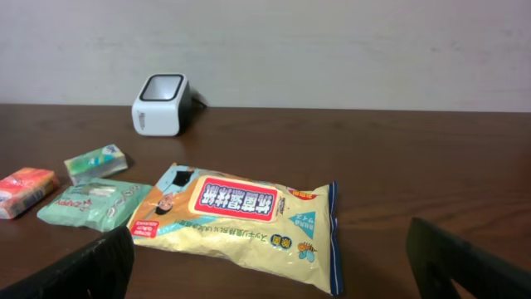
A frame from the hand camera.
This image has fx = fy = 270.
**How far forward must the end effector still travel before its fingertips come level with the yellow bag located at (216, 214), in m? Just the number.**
0.147

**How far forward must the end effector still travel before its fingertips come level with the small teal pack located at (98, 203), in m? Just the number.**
0.180

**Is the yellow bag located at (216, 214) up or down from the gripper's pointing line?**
down

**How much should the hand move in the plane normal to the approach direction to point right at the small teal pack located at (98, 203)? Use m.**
left: 0.191 / down: 0.114

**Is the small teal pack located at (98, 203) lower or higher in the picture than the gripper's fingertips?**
higher

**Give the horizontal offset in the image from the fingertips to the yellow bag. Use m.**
left: 0.047

